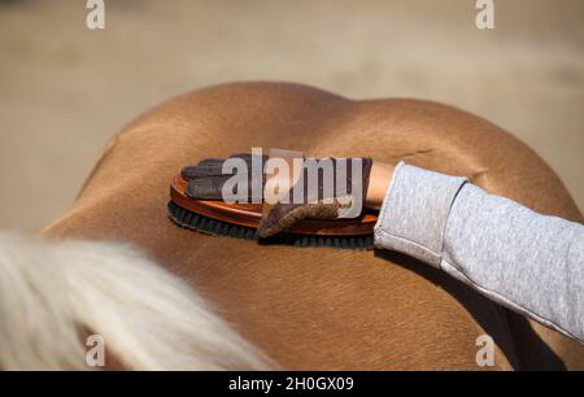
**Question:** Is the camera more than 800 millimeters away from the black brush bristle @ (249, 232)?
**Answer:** Yes.

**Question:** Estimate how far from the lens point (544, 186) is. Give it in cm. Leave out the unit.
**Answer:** 162.2

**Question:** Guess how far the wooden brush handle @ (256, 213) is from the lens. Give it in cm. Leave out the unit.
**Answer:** 123.9

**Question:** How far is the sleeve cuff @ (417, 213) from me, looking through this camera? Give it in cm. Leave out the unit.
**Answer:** 119.8

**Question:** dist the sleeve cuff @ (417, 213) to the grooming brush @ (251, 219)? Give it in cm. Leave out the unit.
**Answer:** 16.9

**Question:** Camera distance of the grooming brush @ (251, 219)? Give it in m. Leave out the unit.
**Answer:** 1.244

